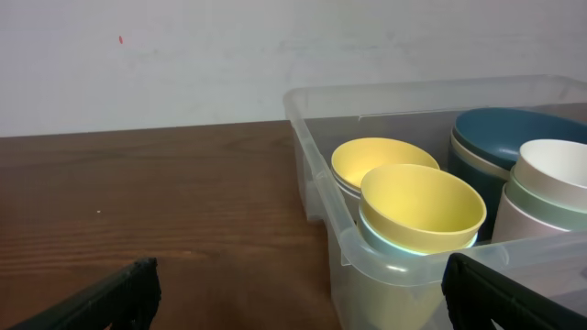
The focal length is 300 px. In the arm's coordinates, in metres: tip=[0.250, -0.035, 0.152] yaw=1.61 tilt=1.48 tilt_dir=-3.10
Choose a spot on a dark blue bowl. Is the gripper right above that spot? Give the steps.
Dark blue bowl: pixel (492, 131)
Going straight down, the gripper lands: below the image
Offset right in the image ≈ 0.268 m
Offset up in the image ≈ 0.308 m
Image right, in the arm's axes = (cos(yaw), sin(yaw)) = (cos(1.61), sin(1.61)) = (-0.039, 0.999)
Image up, in the arm's axes = (-sin(yaw), cos(yaw)) = (-0.999, -0.039)
Move = offset right × image right + offset up × image up = 0.268 × (-0.039, 0.999) + 0.308 × (-0.999, -0.039) = (-0.318, 0.256) m
Goal = tip + move = (0.250, -0.035) + (-0.318, 0.256) = (-0.068, 0.221) m
Length of the move = √((-0.318)² + 0.256²) = 0.408 m
Lined up (within 0.02 m)? 0.408 ≥ 0.02, so no
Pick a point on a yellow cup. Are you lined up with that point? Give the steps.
Yellow cup: pixel (423, 207)
Going straight down, the gripper lands: below the image
Offset right in the image ≈ 0.095 m
Offset up in the image ≈ 0.108 m
Image right, in the arm's axes = (cos(yaw), sin(yaw)) = (cos(1.61), sin(1.61)) = (-0.039, 0.999)
Image up, in the arm's axes = (-sin(yaw), cos(yaw)) = (-0.999, -0.039)
Move = offset right × image right + offset up × image up = 0.095 × (-0.039, 0.999) + 0.108 × (-0.999, -0.039) = (-0.112, 0.091) m
Goal = tip + move = (0.250, -0.035) + (-0.112, 0.091) = (0.138, 0.056) m
Length of the move = √((-0.112)² + 0.091²) = 0.144 m
Lined up (within 0.02 m)? 0.144 ≥ 0.02, so no
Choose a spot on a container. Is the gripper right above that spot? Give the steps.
Container: pixel (413, 118)
Going straight down, the gripper lands: below the image
Offset right in the image ≈ 0.158 m
Offset up in the image ≈ 0.313 m
Image right, in the arm's axes = (cos(yaw), sin(yaw)) = (cos(1.61), sin(1.61)) = (-0.039, 0.999)
Image up, in the arm's axes = (-sin(yaw), cos(yaw)) = (-0.999, -0.039)
Move = offset right × image right + offset up × image up = 0.158 × (-0.039, 0.999) + 0.313 × (-0.999, -0.039) = (-0.319, 0.146) m
Goal = tip + move = (0.250, -0.035) + (-0.319, 0.146) = (-0.069, 0.111) m
Length of the move = √((-0.319)² + 0.146²) = 0.351 m
Lined up (within 0.02 m)? 0.351 ≥ 0.02, so no
